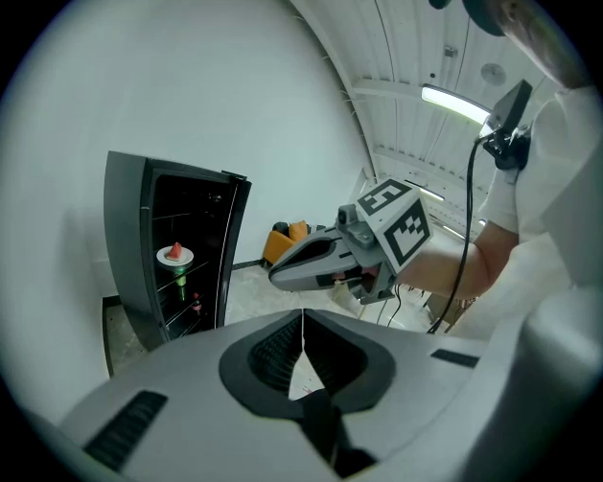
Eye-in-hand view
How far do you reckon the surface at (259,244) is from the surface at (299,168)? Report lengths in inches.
40.1 inches

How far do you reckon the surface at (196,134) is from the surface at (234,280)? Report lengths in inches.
51.4 inches

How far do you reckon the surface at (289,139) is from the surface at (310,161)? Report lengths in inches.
18.2 inches

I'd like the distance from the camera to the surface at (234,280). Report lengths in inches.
55.2 inches

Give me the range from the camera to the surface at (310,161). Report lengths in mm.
1652 millimeters

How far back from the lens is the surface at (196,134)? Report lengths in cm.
67.2 centimeters

